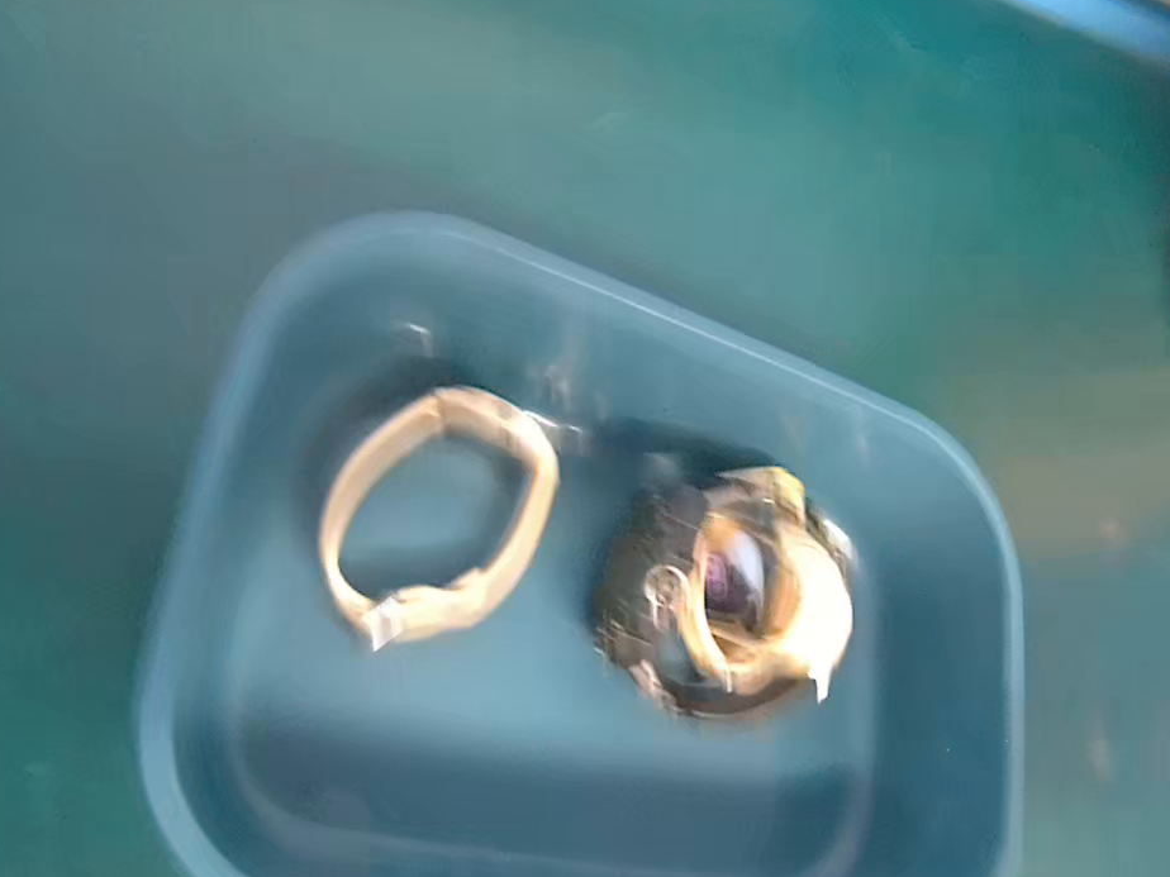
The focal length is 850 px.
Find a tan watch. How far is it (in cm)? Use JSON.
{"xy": [419, 613], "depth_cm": 23.8}
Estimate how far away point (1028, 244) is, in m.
0.434
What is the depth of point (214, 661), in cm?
22.1
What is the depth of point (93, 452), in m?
0.223
